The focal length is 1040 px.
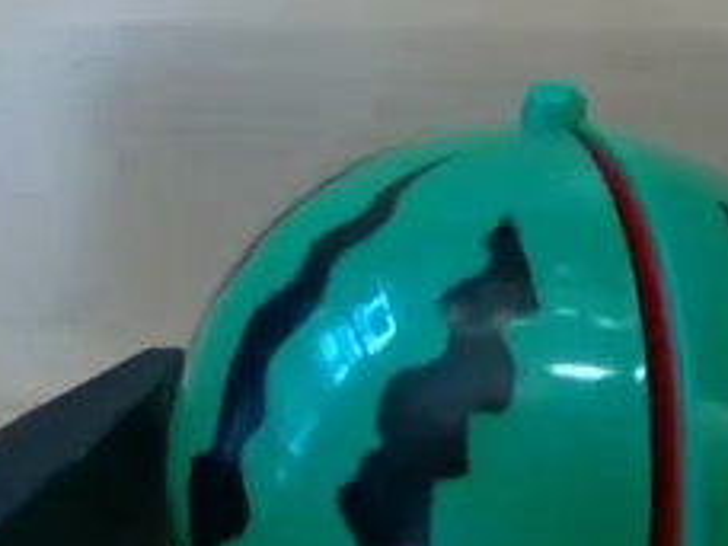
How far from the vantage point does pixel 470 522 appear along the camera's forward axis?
0.069m

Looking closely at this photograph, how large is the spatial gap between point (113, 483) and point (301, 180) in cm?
4.7

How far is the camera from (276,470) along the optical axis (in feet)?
0.242

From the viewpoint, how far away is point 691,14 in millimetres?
112

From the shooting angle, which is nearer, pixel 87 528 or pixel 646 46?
pixel 87 528

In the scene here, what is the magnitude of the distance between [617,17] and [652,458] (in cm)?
6.1

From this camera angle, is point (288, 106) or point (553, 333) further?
point (288, 106)

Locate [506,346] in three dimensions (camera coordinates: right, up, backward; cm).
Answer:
(1.0, -0.5, -7.0)

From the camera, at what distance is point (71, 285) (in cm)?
12.9

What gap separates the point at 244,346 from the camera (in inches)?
3.07

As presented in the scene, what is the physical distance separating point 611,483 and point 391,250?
22 mm

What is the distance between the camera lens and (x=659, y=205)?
7.5 cm

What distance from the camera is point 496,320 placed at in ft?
0.231

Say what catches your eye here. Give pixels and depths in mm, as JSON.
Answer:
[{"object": "toy watermelon", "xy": [534, 451], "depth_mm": 69}]

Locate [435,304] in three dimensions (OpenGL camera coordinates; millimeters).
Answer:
(5, -2, -71)

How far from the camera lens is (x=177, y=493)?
0.276 feet

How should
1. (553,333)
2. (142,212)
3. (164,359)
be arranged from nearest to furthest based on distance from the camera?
(553,333), (164,359), (142,212)
